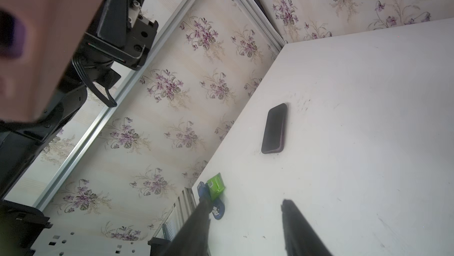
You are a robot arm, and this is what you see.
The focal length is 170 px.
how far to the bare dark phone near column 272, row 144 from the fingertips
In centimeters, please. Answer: about 38.9 cm
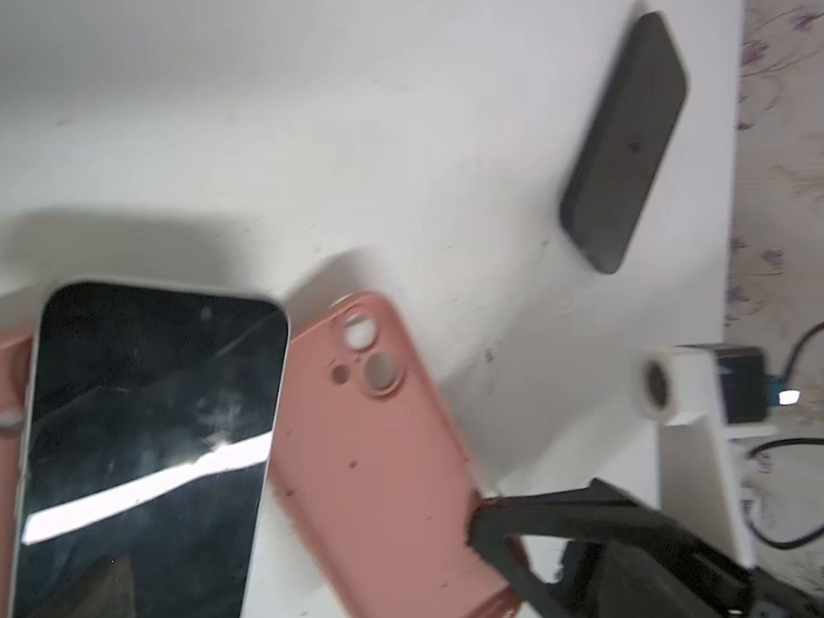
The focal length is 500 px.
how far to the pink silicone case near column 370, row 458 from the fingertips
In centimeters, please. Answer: about 11.5 cm
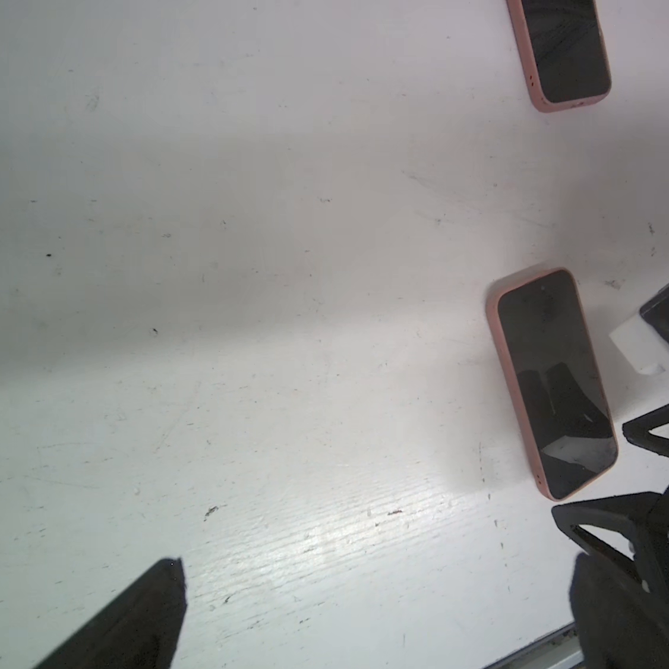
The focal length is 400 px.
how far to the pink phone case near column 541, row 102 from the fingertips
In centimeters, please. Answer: about 31.8 cm
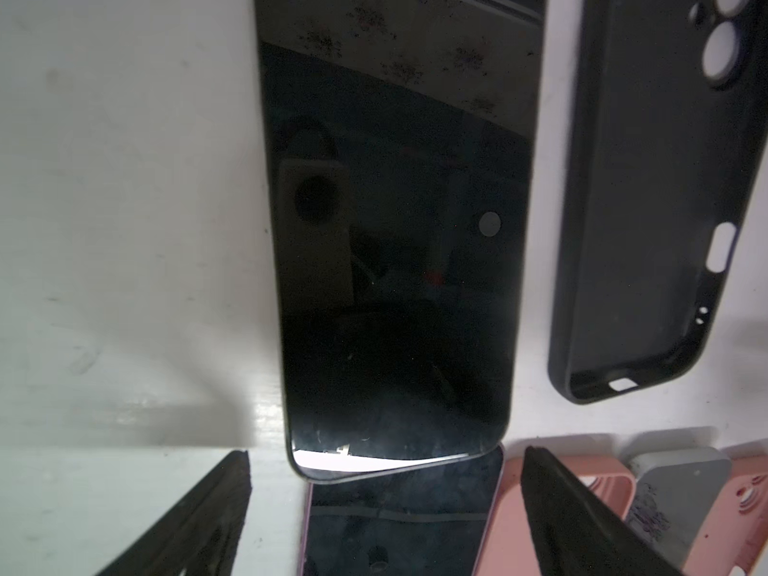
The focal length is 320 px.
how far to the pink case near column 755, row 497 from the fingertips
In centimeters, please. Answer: about 27.9 cm
